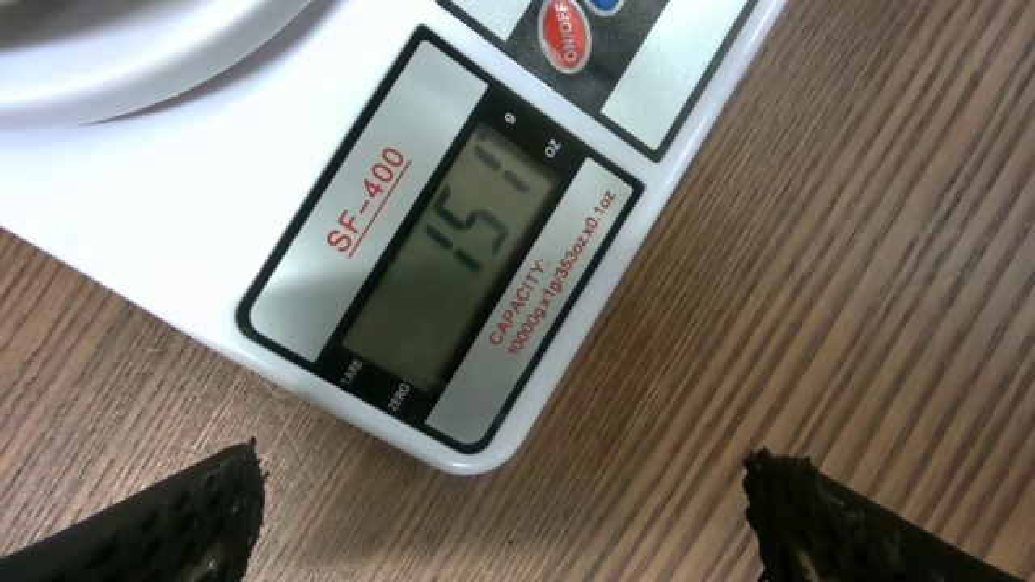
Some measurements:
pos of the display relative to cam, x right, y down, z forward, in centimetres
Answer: (-2.1, 0.6, 10.4)
